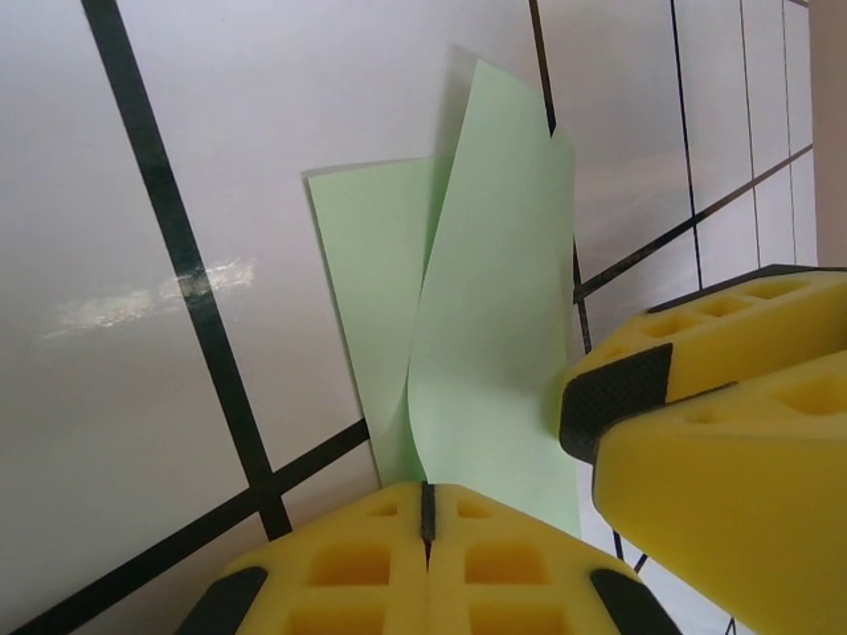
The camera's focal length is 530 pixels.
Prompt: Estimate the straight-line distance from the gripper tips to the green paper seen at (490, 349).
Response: Around 38 millimetres

